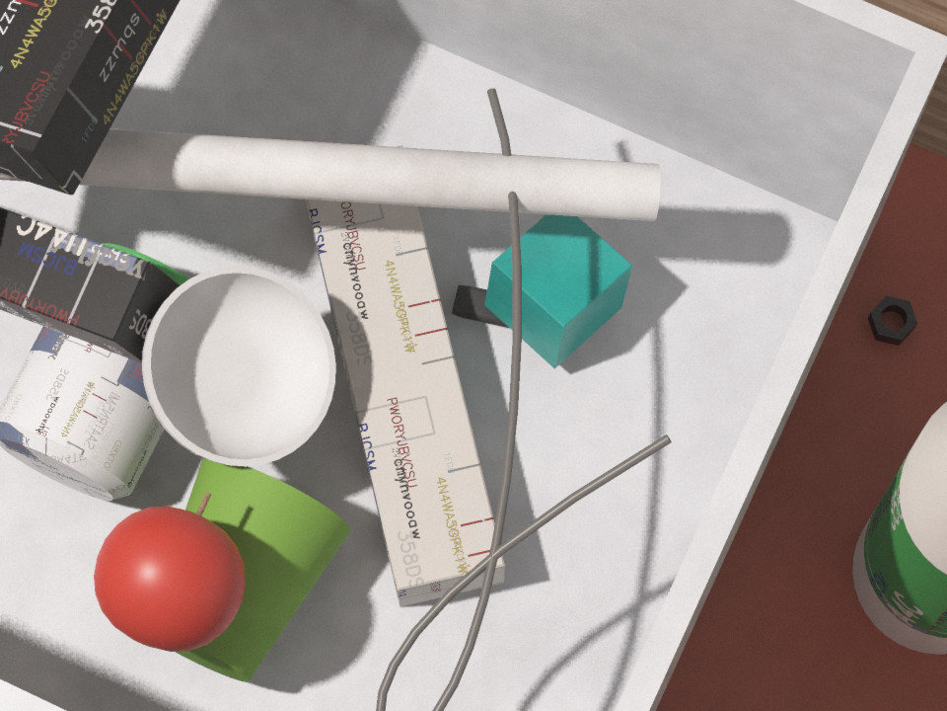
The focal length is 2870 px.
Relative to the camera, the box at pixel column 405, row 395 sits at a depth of four feet.
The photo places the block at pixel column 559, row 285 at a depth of four feet.
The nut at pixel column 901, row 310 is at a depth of four feet.
